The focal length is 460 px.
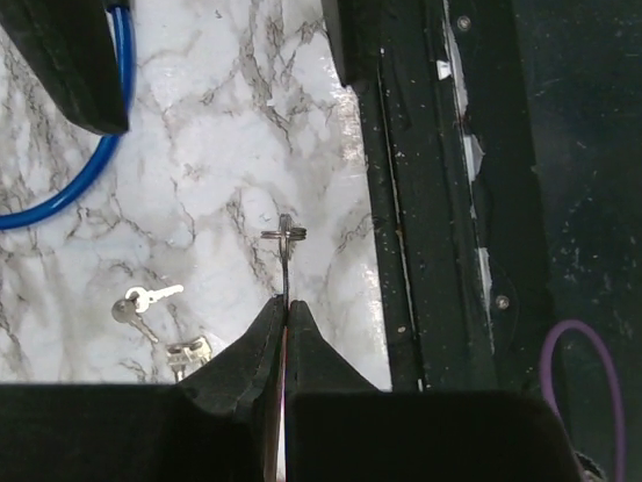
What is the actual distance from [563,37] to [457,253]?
0.699 ft

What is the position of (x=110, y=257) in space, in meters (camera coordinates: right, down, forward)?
(-0.169, 0.013, 0.358)

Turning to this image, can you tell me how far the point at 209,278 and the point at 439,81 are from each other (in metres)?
0.255

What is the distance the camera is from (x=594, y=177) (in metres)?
0.408

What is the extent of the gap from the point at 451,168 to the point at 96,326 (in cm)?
32.0

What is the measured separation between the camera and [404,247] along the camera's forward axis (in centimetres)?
39.2

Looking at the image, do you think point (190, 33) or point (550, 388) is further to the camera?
point (550, 388)

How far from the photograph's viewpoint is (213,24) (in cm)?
37.2

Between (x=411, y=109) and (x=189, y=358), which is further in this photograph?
(x=411, y=109)

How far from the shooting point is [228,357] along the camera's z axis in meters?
0.094

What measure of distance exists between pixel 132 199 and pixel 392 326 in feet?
0.796

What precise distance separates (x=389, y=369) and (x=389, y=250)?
0.101m

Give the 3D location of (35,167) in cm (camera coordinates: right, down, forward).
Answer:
(-22.6, -5.8, 35.3)

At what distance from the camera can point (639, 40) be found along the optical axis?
0.417m

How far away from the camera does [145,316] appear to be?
360 mm

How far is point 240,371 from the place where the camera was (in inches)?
3.40

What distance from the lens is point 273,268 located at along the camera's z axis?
37.4 cm

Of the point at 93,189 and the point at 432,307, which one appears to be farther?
the point at 432,307

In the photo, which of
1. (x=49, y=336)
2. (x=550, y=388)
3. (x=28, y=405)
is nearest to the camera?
(x=28, y=405)

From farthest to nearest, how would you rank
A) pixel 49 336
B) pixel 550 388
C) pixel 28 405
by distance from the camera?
1. pixel 550 388
2. pixel 49 336
3. pixel 28 405

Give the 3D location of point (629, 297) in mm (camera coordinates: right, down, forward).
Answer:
(275, 51, 408)

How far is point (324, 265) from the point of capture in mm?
378

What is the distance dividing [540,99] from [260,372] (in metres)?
0.405
